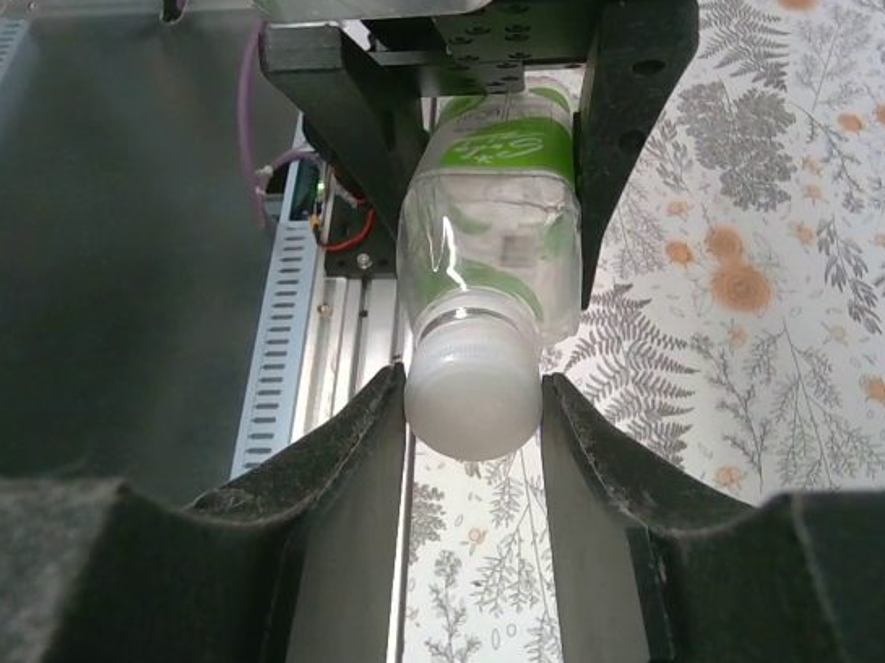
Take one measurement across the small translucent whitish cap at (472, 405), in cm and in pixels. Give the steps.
Real size ≈ 3.5 cm
Endpoints: (462, 458), (491, 310)
Size in pixels = √((491 − 462)² + (458 − 310)²) = 151 px
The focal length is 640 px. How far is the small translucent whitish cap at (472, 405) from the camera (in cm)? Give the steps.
Depth = focal length × real size / size in pixels = 640 × 3.5 / 151 = 14.8 cm
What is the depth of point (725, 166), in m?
0.567
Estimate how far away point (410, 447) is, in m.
0.464
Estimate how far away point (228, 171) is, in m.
0.602
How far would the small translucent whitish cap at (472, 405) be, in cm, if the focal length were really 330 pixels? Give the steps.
Depth = focal length × real size / size in pixels = 330 × 3.5 / 151 = 7.6 cm
